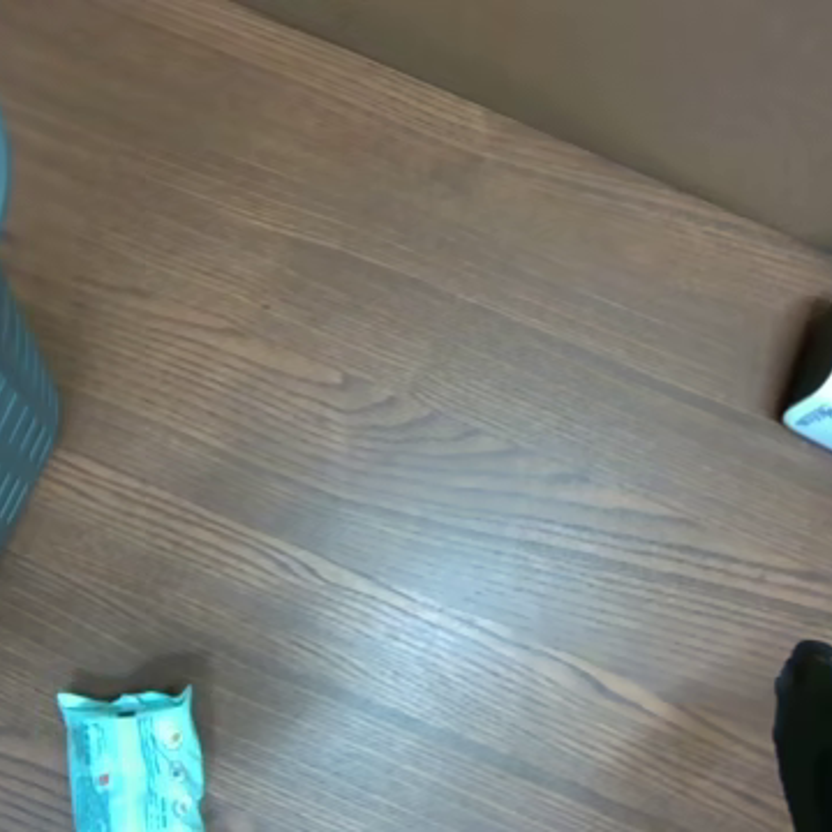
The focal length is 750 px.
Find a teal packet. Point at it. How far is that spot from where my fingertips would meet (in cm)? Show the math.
Where the fingertips would meet: at (365, 685), depth ≈ 9.5 cm
Teal packet: at (128, 736), depth ≈ 41.1 cm
Forward = object depth - fingertip depth = 41.1 - 9.5 = 31.6 cm
Right of the fingertips ≈ -13.4 cm
Down from the fingertips ≈ 14.1 cm
Total distance = sqrt(forward^2 + right^2 + down^2) = sqrt(31.6^2 + (-13.4)^2 + 14.1^2) = 37.1 cm
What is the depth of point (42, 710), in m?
0.439
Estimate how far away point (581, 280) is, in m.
0.566
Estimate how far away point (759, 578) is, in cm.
52.0
